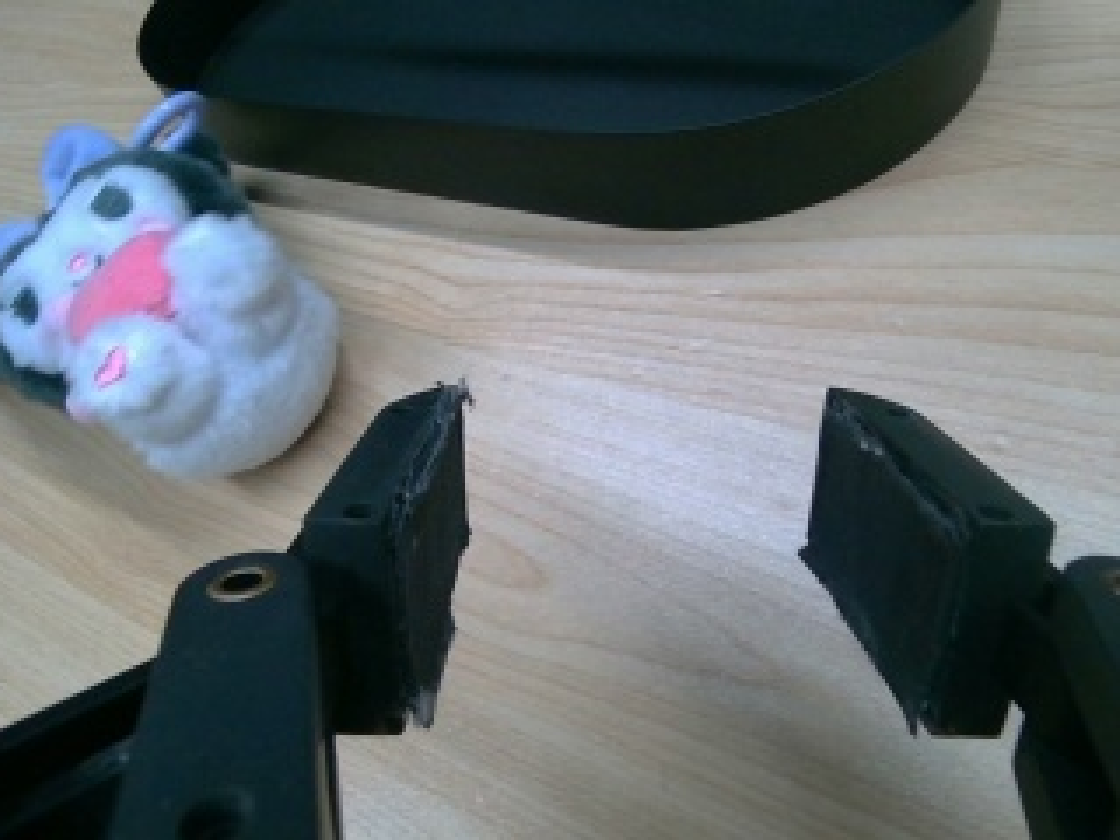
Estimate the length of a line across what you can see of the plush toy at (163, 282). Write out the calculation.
True size ≈ 8.3 cm
Endpoints: (47, 202), (326, 394)
Size in the image = √((326 − 47)² + (394 − 202)²) = 339 px
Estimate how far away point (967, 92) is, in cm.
18.9
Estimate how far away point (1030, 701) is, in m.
0.07
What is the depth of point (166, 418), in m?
0.16
